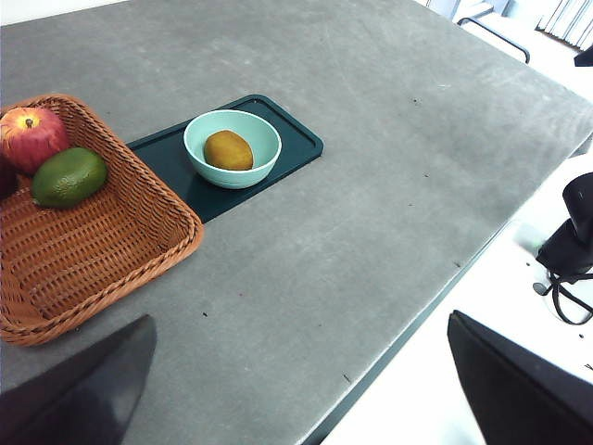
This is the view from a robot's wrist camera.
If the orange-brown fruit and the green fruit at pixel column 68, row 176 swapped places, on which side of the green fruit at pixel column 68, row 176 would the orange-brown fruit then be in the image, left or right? Left
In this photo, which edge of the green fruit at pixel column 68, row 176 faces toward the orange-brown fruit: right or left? Right
